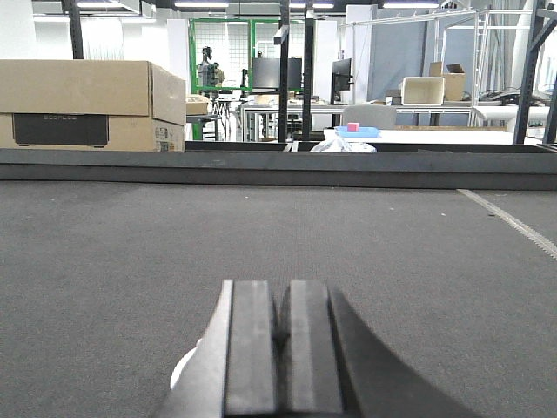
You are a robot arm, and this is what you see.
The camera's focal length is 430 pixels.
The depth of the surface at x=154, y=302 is 48.3cm.
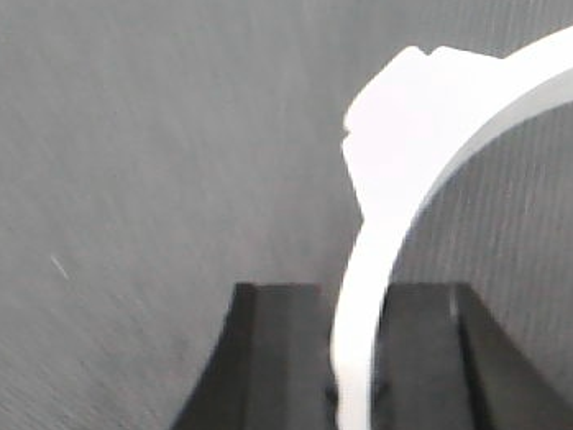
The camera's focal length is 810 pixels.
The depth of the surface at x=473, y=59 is 13.2cm.
